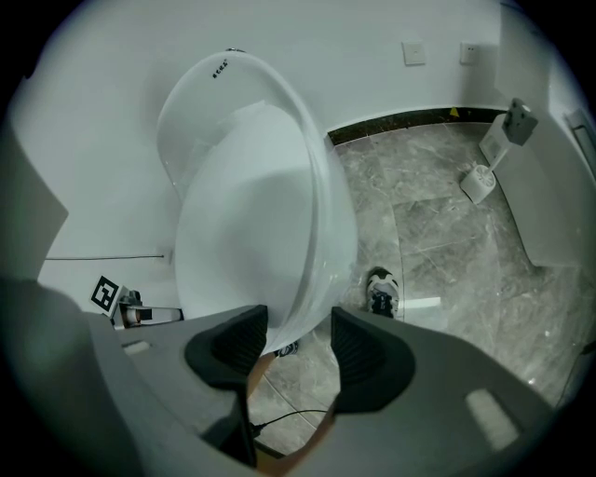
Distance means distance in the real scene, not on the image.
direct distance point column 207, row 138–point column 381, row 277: 0.65 m.
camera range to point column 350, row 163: 0.59 m.
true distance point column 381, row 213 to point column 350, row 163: 0.29 m.
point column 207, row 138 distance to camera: 0.29 m.
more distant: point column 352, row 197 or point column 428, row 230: Point column 352, row 197.
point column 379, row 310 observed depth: 0.37 m.
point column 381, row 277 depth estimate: 0.41 m.
